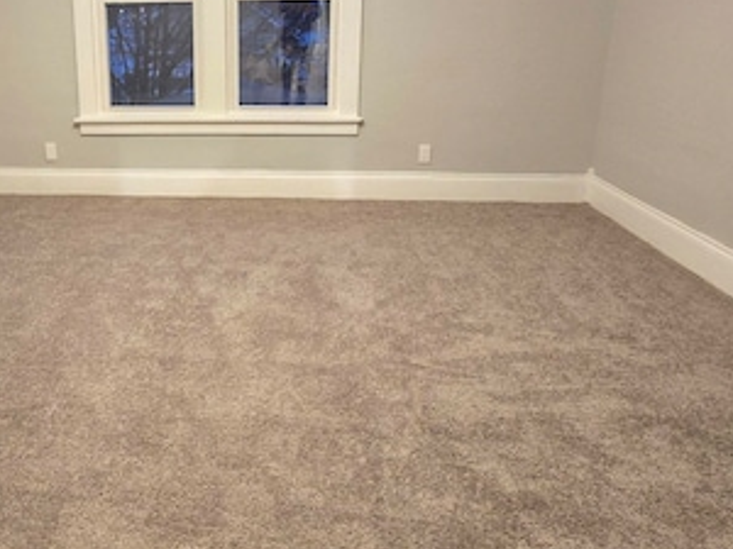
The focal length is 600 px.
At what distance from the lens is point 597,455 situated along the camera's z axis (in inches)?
78.2

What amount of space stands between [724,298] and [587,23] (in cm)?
169

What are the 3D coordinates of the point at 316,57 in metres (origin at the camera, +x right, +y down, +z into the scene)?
(-0.33, -1.39, 3.69)

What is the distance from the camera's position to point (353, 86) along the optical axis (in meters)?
3.66

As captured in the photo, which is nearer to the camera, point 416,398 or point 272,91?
point 416,398

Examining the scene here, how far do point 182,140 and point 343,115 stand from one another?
3.42ft

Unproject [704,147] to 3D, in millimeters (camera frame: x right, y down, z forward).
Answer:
(1454, -631, 3161)

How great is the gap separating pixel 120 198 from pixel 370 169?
1.63 meters

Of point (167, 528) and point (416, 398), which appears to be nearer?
point (167, 528)

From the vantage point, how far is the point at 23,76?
3.30 metres

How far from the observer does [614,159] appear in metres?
3.86

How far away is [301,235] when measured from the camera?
330cm

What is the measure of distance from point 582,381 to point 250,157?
2.29 m

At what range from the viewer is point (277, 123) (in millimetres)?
3672

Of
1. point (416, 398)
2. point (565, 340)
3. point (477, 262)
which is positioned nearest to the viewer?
point (416, 398)

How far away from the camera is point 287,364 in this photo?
2173 millimetres

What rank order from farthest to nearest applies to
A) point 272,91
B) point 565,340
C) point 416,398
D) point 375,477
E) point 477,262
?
point 272,91
point 477,262
point 565,340
point 416,398
point 375,477

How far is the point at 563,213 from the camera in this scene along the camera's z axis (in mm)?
3958

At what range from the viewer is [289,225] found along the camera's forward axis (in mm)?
3429

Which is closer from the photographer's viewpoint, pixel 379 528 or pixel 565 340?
pixel 379 528

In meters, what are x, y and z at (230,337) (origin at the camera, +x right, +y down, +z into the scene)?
(-0.53, 0.23, 2.28)

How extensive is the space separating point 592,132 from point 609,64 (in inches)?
16.4

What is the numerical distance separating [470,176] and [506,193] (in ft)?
0.80
